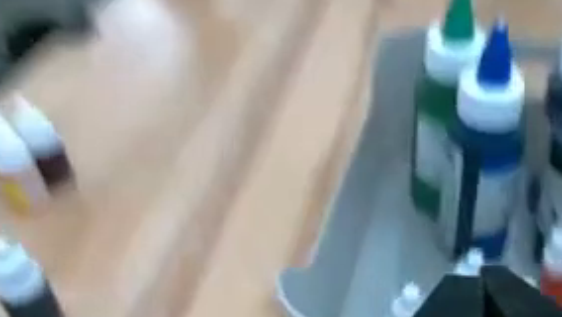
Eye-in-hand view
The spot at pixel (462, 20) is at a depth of 26.9 cm.
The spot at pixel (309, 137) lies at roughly 39.7 cm from the camera.
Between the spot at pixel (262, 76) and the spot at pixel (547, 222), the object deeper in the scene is the spot at pixel (262, 76).
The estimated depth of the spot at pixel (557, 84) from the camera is 26.5 cm.
